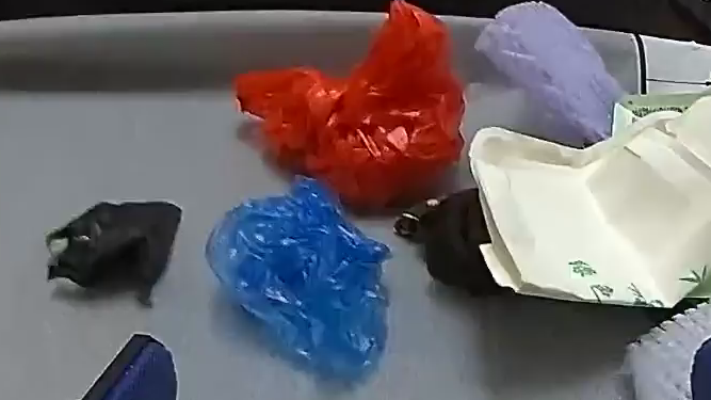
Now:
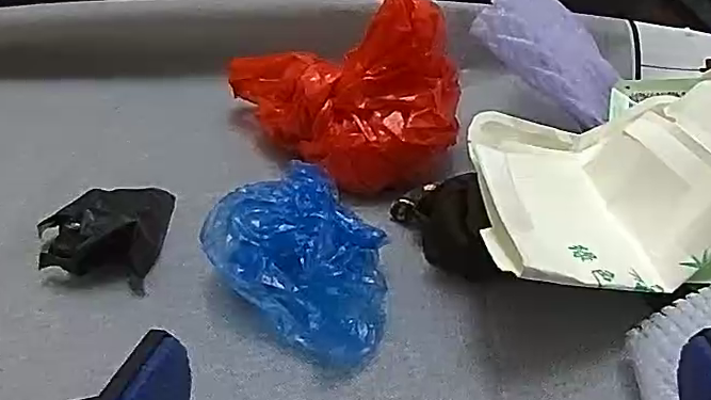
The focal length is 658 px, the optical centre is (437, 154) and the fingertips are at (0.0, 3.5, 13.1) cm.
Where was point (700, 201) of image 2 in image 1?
[700, 216]
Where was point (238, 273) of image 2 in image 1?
[242, 287]
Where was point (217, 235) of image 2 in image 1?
[222, 249]
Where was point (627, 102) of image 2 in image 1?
[630, 118]
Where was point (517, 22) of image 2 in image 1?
[520, 39]
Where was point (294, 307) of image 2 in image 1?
[297, 320]
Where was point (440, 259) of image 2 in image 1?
[443, 274]
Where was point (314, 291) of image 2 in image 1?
[317, 304]
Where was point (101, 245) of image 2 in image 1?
[110, 258]
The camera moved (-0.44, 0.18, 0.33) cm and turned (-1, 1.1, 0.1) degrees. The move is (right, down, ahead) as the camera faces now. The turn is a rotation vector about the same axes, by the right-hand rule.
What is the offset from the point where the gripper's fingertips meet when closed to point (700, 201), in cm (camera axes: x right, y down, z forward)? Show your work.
Match in image 1: (700, 216)
Lens distortion: large, but it mostly cancels out here
Corrected for the turn = (700, 216) rotated by (1, -1.1, -0.1) degrees = (685, 204)
Disparity in x = 685 - 700 = -15 px
Pixels from centre = 685 - 437 = 248 px
Depth = (focal length * move right - pixels from centre * move ahead) / disparity = (658 * (-0.44) - 248 * 0.33) / (-15) = (-289.52 - 81.84) / (-15) = -371.36 / (-15) = 24.8 cm
Right of the camera ~ 10.6 cm
Down from the camera ~ 1.9 cm
Offset = (right, down, depth) - fingertips = (10.6, 1.9, 24.8) - (0.0, 3.5, 13.1) = (10.6, -1.6, 11.7) cm
Would closing now pinch that exact spot? no
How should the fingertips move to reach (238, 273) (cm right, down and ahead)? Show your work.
Match in image 1: (242, 287)
Lens distortion: small
Corrected for the turn = (242, 287) rotated by (1, -1.1, -0.1) degrees = (229, 276)
Disparity in x = 229 - 238 = -9 px, too small to triangulate
Depth ~ 23.4 cm
Right of the camera ~ -7.4 cm
Down from the camera ~ 4.4 cm
Offset = (right, down, depth) - fingertips = (-7.4, 4.4, 23.4) - (0.0, 3.5, 13.1) = (-7.4, 0.9, 10.3) cm
Would closing now pinch that exact spot? no
